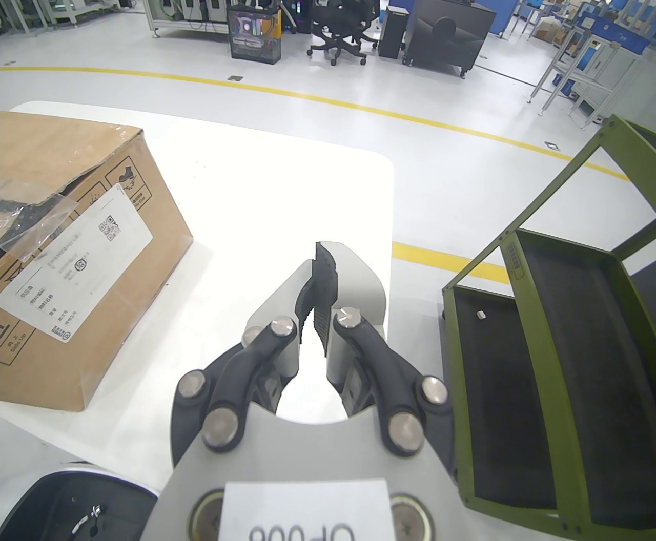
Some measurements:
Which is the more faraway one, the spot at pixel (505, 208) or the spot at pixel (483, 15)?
the spot at pixel (483, 15)
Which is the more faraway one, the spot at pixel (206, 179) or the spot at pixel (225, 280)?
the spot at pixel (206, 179)
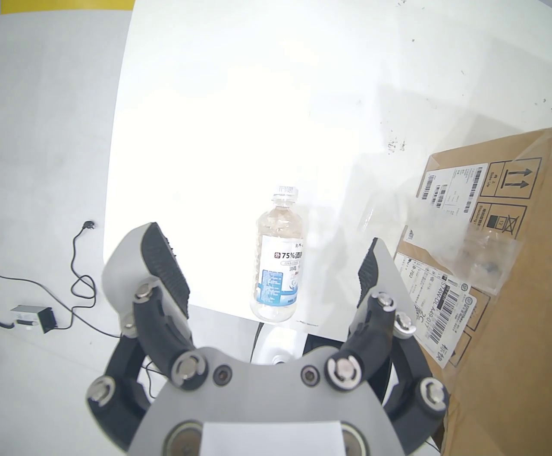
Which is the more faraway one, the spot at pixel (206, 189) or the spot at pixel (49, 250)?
the spot at pixel (49, 250)
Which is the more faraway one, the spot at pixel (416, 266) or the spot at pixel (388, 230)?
the spot at pixel (388, 230)
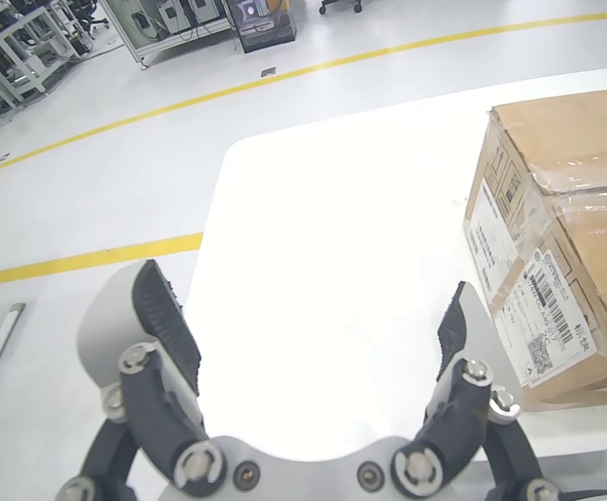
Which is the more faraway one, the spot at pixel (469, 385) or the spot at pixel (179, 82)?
the spot at pixel (179, 82)
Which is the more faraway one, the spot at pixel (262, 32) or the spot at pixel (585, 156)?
the spot at pixel (262, 32)
